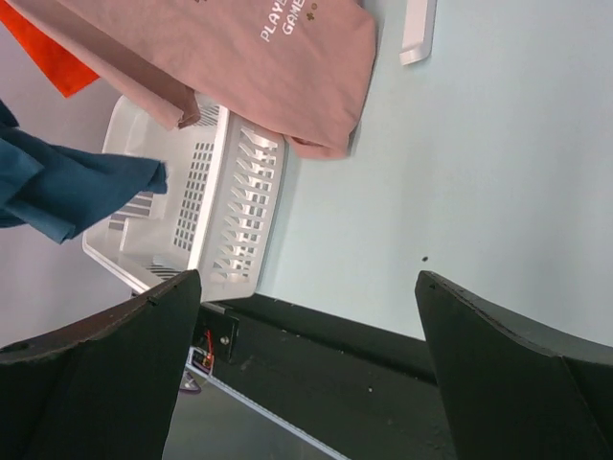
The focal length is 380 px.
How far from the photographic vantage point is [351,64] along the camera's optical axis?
49.2cm

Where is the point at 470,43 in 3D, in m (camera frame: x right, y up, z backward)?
(0.180, 0.212, -0.417)

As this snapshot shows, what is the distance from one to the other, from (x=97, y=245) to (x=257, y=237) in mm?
382

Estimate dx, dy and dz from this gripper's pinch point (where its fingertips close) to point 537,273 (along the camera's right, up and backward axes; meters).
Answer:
(0.214, -0.022, -0.198)

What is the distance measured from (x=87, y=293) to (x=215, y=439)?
0.457m

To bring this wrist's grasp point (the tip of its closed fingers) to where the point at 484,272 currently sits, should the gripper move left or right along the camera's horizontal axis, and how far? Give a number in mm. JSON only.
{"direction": "right", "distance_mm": 178}

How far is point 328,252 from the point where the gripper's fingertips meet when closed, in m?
0.369

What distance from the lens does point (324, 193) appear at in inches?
21.07

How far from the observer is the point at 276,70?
447mm

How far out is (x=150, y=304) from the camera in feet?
0.337

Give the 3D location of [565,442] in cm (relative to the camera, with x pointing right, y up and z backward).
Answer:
(4.5, -3.7, -6.6)

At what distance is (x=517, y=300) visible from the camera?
0.357m

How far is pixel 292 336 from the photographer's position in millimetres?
537

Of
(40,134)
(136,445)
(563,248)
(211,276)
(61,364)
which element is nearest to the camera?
(61,364)

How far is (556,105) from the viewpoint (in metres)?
0.353

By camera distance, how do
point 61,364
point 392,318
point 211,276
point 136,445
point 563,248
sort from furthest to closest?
point 211,276 → point 392,318 → point 563,248 → point 136,445 → point 61,364

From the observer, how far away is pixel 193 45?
40.5cm

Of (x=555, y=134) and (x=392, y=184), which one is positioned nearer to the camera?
(x=555, y=134)

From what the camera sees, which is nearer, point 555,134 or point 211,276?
point 555,134

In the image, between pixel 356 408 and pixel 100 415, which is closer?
pixel 100 415

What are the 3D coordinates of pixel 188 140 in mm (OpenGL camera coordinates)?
(-252, 189, -766)

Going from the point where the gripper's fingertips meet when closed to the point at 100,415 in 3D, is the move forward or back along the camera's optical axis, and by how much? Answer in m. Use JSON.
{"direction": "back", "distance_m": 0.071}

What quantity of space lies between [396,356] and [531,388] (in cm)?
38.4

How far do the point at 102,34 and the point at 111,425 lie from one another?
1.373 feet

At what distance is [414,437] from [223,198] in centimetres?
35.8

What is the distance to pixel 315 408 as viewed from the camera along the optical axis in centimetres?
49.3
